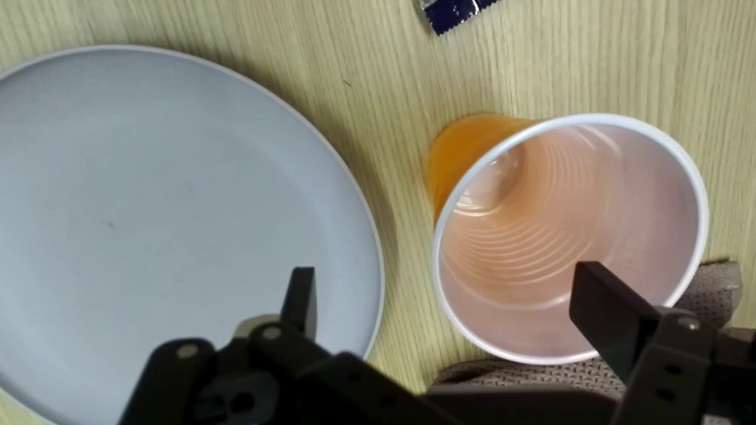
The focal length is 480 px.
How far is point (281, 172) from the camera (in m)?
0.269
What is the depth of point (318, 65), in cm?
25.0
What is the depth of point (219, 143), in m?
0.263
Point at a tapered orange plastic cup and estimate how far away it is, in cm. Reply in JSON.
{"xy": [546, 225], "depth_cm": 24.6}
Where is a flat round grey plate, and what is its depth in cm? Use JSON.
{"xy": [148, 219], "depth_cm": 28.1}
